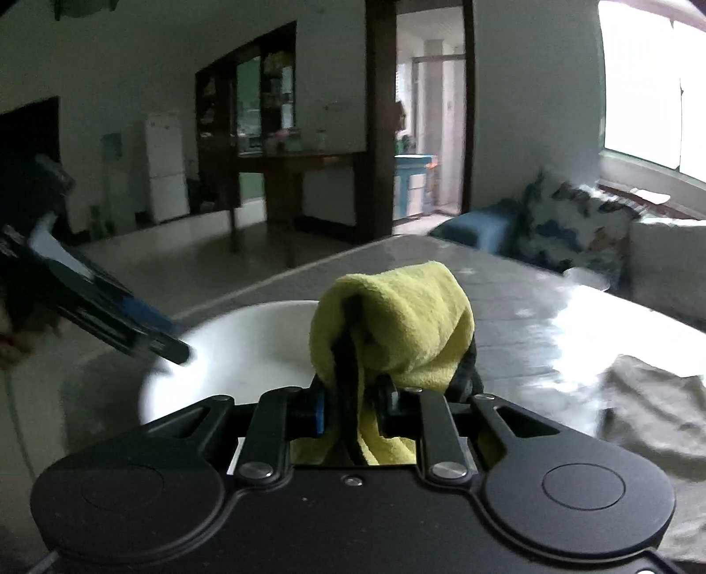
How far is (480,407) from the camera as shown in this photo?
8.1 cm

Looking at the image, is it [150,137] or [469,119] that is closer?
[469,119]

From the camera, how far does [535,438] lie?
2.42 inches

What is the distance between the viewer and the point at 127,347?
0.669 ft

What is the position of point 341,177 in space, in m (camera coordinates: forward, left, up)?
(2.495, 0.093, 0.918)

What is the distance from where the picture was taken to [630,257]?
1151 mm

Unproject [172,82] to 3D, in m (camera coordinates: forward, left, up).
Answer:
(3.160, 2.358, 2.750)

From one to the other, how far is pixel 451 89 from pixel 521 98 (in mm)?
2397

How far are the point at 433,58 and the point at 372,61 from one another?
6.138 feet

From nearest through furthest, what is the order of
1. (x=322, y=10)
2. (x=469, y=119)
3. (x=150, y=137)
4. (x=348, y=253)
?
1. (x=348, y=253)
2. (x=469, y=119)
3. (x=322, y=10)
4. (x=150, y=137)

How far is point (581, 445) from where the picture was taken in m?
0.06

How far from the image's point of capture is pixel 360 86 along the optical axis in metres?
2.10

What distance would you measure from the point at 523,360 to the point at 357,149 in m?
2.32

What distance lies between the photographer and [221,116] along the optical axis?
11.303 ft

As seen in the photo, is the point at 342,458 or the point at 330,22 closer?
the point at 342,458

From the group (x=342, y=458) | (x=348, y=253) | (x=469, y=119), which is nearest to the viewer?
(x=342, y=458)

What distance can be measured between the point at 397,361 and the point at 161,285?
7.949ft

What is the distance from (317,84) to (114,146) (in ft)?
8.99

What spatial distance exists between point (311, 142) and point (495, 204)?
5.005ft

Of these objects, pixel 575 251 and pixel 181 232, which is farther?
pixel 181 232

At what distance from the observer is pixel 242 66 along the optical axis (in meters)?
3.15

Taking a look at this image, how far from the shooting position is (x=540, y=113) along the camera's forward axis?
4.631 ft

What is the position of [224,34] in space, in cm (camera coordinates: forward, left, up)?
(285.5, 156.9, 314.6)
